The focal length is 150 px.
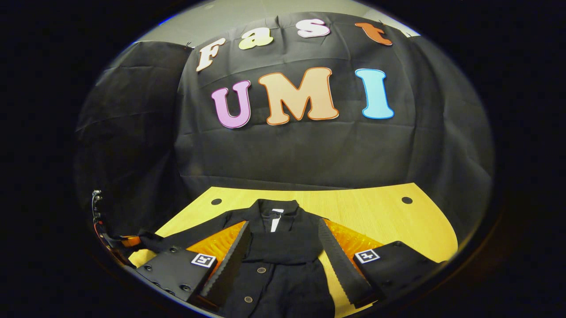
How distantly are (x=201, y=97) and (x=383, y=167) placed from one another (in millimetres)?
1237

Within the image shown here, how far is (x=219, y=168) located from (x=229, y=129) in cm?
32.4

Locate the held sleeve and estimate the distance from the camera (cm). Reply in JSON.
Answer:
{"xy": [185, 236], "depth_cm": 38.0}

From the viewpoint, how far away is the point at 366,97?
51.4 cm

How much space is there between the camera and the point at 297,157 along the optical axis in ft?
2.495

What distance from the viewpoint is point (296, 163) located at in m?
0.775

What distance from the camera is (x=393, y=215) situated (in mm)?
373

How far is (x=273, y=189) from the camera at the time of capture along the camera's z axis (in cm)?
88.2

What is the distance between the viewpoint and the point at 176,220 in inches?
18.93

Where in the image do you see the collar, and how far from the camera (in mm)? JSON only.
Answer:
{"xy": [276, 210], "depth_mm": 529}

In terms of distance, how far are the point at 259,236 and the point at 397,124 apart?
80.0 cm

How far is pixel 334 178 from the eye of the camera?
0.732 m

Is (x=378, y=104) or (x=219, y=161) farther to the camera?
(x=219, y=161)

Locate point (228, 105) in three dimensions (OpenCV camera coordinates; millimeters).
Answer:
(-312, -465, 765)

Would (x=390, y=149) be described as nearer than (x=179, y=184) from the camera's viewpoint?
Yes

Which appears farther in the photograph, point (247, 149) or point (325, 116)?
point (247, 149)

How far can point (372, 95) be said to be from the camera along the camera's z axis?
49.6 cm

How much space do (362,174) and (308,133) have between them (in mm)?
366

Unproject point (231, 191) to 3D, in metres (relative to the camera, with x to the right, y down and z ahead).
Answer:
(-0.251, 0.112, 0.728)

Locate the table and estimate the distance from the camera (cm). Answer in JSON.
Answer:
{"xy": [376, 216], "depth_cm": 40.0}
